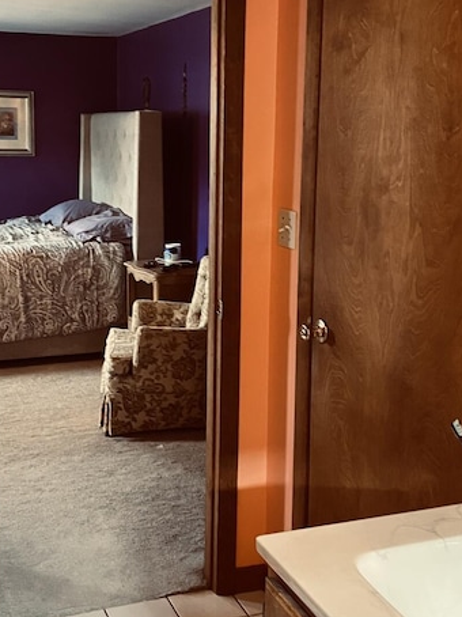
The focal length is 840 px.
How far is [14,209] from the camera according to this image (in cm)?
723

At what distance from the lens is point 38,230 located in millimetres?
6098

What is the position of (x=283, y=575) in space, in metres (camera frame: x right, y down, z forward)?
(0.08, 0.42, 1.38)

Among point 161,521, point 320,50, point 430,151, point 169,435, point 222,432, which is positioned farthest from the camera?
point 169,435

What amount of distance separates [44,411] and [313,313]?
252 centimetres

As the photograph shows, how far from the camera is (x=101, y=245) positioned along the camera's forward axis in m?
5.56

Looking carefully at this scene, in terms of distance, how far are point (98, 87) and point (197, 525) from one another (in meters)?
5.01

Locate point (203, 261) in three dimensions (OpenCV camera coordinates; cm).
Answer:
(-15, -26, 454)

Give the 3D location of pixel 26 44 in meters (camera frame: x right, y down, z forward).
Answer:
(-1.74, -2.26, 6.94)

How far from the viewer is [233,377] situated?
2628mm

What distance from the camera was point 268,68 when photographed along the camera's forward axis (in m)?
2.48

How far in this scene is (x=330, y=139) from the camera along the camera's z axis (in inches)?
86.2

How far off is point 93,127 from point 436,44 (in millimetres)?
5498

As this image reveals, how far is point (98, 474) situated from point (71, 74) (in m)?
4.51

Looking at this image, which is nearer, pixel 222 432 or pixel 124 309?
pixel 222 432

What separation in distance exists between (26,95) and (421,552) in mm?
6348

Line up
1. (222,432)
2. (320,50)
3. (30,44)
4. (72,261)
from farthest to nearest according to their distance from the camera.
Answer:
(30,44)
(72,261)
(222,432)
(320,50)

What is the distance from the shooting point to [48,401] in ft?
15.3

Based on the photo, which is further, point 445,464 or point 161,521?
point 161,521

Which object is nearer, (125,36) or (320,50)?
(320,50)

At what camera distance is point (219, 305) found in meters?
2.59

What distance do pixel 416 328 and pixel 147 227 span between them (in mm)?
4040

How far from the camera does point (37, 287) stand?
5192 millimetres
